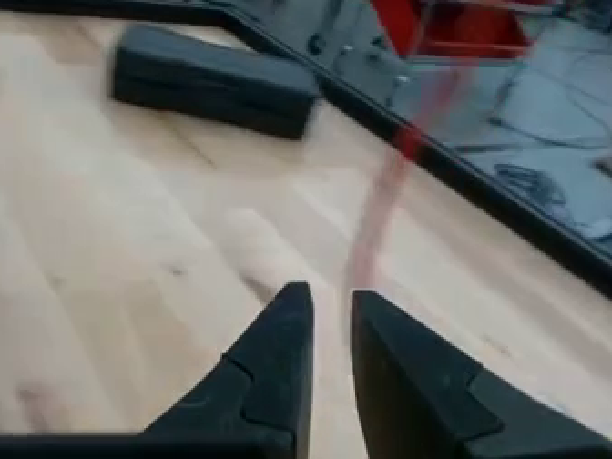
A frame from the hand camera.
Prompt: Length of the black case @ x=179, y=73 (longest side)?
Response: 6 inches

